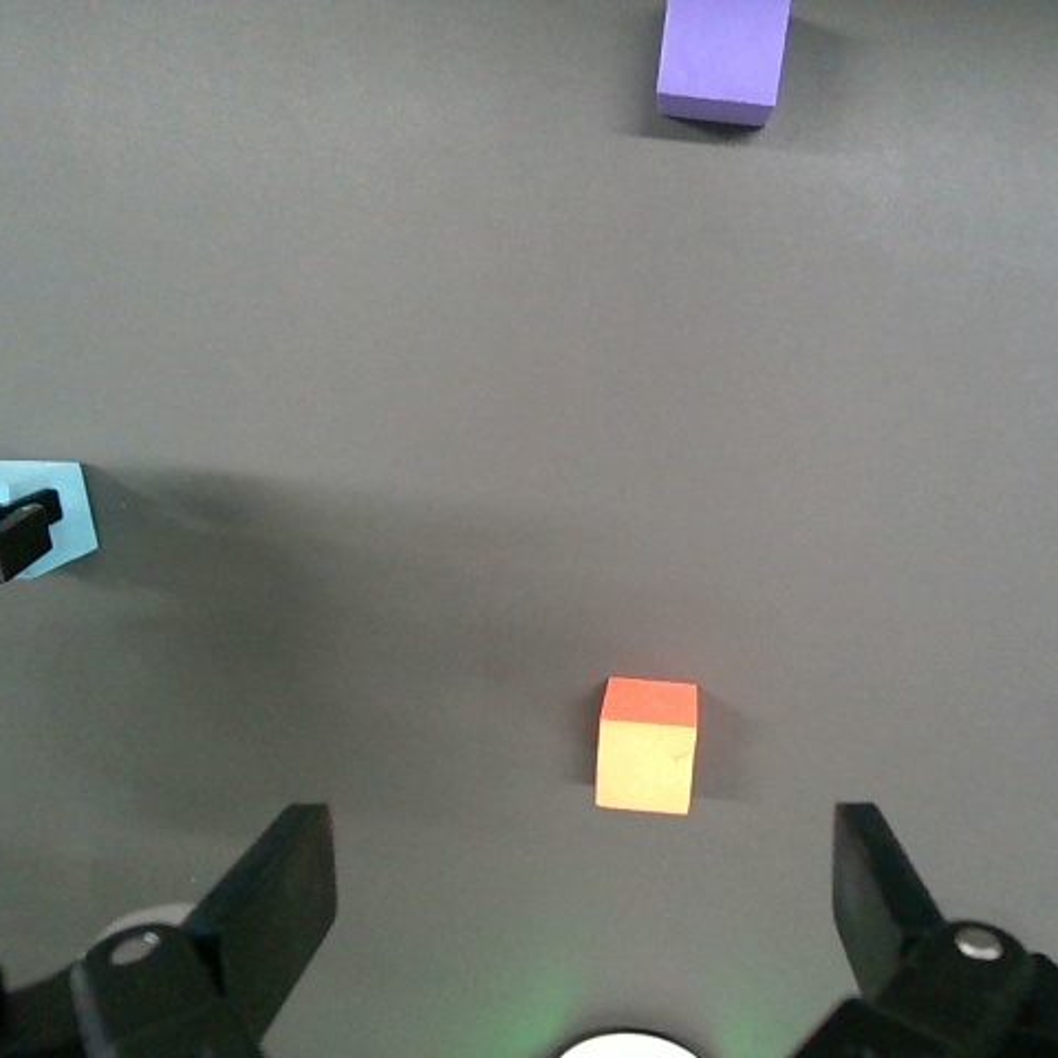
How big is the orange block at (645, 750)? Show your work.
Actual span ≈ 8.4 cm
Edge pixels: (641, 812), (651, 680)
Span in the image = √((651 - 641)² + (812 - 680)²) = 132 px
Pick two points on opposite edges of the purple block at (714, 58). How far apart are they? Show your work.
Actual span ≈ 6.3 cm
Edge pixels: (659, 52), (784, 66)
Span in the image = √((784 - 659)² + (66 - 52)²) = 126 px
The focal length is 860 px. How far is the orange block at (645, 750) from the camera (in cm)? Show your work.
Depth = focal length × actual span / span in the image = 860 × 8.4 / 132 = 54.7 cm
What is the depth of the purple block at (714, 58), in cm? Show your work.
Depth = focal length × actual span / span in the image = 860 × 6.3 / 126 = 43.0 cm
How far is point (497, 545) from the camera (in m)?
0.564
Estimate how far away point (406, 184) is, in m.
0.508
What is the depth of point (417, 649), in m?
0.588
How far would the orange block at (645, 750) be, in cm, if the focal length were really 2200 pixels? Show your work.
Depth = focal length × actual span / span in the image = 2200 × 8.4 / 132 = 140.0 cm
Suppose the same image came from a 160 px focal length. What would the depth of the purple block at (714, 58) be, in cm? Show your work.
Depth = focal length × actual span / span in the image = 160 × 6.3 / 126 = 8.0 cm
